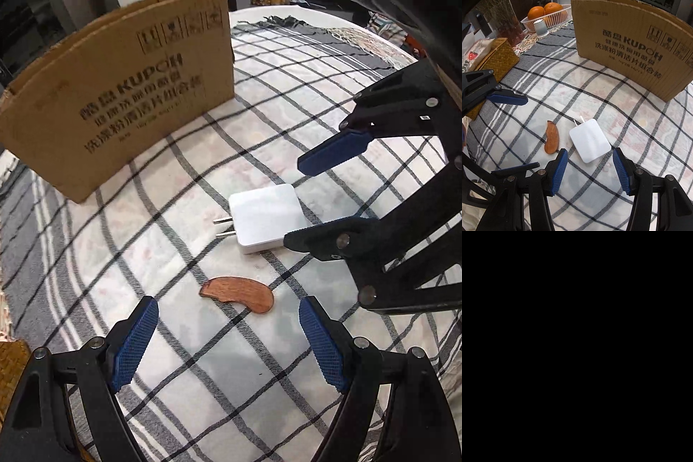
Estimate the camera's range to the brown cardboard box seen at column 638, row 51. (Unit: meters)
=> 0.132 m from the camera.
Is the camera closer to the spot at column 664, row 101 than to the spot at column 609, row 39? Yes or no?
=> No
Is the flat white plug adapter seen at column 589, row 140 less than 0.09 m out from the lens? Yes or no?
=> No
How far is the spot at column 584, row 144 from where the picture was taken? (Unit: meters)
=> That's 0.148 m.
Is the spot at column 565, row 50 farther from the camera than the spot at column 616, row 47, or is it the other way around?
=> Looks like the spot at column 565, row 50.
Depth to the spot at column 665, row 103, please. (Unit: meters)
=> Maybe 0.172 m.
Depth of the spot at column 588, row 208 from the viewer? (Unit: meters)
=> Approximately 0.129 m.
